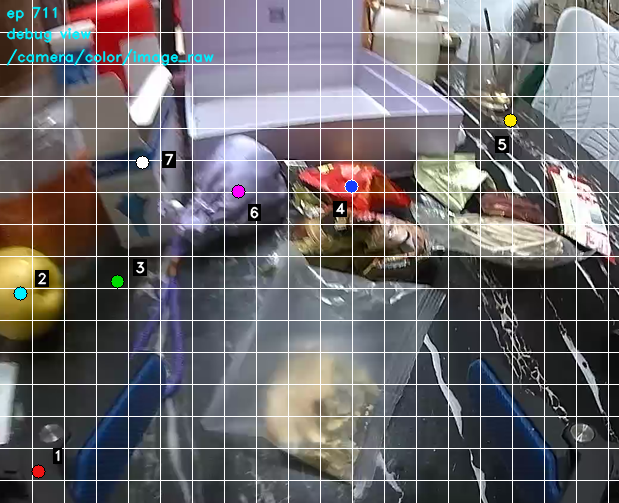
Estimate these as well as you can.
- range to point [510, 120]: 41.3 cm
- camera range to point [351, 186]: 22.8 cm
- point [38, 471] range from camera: 4.8 cm
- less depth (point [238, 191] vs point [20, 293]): point [20, 293]
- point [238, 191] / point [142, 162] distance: 6.0 cm
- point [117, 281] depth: 20.6 cm
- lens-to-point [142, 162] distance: 18.8 cm
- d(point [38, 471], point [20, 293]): 13.9 cm
